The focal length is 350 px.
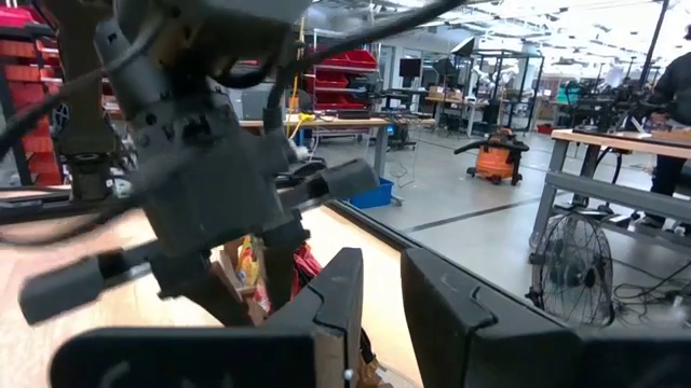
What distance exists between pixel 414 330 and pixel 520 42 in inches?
223.04

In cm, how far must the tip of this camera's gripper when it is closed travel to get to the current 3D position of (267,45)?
9.5

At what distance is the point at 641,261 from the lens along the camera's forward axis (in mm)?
2214

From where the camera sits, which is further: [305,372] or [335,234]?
[335,234]

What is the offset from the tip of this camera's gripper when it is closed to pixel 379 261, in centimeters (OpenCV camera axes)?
(3.3, 7.2, 37.1)

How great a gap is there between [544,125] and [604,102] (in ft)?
9.082

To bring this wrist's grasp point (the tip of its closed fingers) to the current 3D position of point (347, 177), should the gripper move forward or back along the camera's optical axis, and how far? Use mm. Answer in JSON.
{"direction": "forward", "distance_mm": 101}

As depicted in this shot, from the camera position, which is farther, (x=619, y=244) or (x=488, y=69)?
(x=488, y=69)

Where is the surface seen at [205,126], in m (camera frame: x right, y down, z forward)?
(-0.067, -0.033, 0.166)

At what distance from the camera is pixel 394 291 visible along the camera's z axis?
415 mm

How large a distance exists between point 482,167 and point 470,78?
66.08 inches

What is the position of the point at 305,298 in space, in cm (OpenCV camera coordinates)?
(-0.8, 2.0, 6.8)

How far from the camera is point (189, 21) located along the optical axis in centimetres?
12.6

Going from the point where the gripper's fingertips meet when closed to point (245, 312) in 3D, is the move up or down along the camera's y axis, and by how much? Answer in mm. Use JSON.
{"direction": "down", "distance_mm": 54}

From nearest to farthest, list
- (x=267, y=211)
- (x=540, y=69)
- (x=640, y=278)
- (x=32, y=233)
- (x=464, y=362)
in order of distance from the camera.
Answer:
1. (x=464, y=362)
2. (x=267, y=211)
3. (x=32, y=233)
4. (x=640, y=278)
5. (x=540, y=69)

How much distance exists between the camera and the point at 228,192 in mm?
156

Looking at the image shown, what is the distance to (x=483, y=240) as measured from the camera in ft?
8.400

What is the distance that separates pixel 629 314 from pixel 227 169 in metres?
2.226

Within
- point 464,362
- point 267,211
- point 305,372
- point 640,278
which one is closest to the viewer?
point 305,372

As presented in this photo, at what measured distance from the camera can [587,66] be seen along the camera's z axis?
4.464 meters

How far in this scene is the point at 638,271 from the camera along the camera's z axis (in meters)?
2.108

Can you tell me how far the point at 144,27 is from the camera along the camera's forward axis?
0.146 metres

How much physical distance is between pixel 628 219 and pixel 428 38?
364.0 cm

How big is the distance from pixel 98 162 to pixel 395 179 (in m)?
3.338

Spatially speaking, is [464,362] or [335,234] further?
[335,234]

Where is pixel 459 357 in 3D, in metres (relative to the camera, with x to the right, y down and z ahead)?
(0.021, 0.030, 0.064)

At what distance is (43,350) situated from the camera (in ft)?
0.968
